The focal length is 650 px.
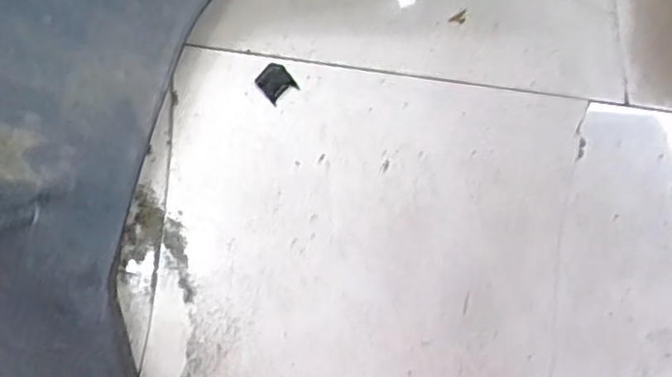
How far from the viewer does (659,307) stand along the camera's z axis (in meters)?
0.41

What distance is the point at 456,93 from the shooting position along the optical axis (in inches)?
14.73

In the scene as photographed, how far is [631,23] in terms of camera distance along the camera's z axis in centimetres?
39.2

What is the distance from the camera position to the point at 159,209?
353 millimetres

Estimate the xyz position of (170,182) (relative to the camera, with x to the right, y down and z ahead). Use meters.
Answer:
(-0.089, -0.003, 0.353)

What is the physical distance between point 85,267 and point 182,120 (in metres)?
0.09

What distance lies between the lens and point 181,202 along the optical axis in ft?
1.16

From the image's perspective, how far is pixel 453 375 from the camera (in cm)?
38.7

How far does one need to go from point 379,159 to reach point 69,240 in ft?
0.56

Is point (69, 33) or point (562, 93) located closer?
point (69, 33)

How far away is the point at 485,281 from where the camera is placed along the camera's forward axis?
1.264ft

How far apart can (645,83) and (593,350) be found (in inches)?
6.53

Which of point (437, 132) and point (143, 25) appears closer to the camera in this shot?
point (143, 25)

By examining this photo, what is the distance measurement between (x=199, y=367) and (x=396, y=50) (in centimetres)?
20.9

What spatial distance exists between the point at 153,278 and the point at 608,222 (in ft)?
0.88

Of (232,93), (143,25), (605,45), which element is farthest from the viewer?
(605,45)

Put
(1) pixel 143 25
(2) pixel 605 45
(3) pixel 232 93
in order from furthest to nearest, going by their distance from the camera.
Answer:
(2) pixel 605 45 → (3) pixel 232 93 → (1) pixel 143 25

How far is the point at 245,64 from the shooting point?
352 mm

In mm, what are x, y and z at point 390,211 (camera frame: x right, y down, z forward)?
(31, 13, 373)

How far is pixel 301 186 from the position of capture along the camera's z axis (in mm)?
364

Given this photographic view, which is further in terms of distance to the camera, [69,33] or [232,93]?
[232,93]

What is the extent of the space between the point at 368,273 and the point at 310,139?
3.29 inches

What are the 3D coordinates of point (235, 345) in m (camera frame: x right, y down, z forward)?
(-0.056, 0.088, 0.366)
